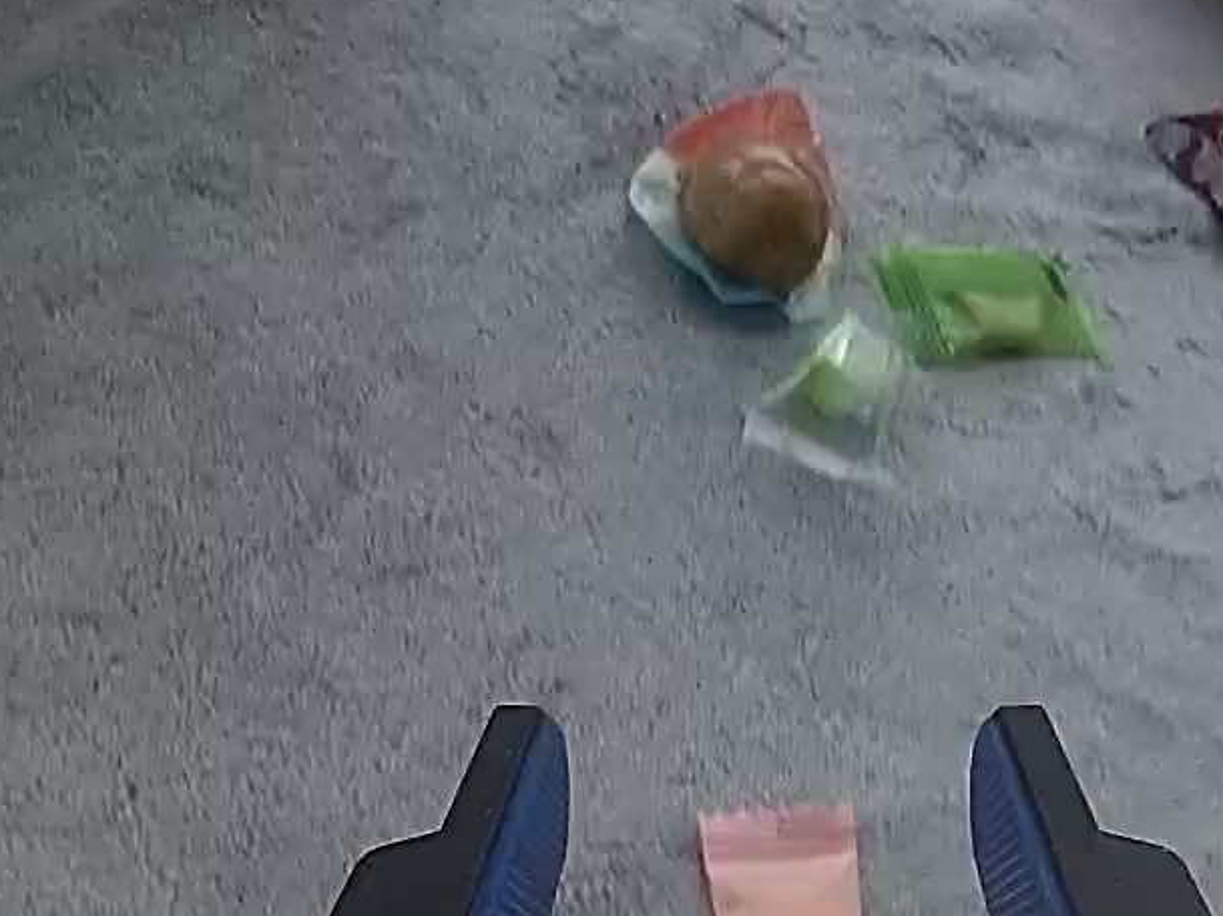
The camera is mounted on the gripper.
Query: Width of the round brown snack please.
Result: 2.7 cm
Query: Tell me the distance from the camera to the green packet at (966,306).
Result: 22.5 cm
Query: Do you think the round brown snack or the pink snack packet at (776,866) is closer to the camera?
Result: The pink snack packet
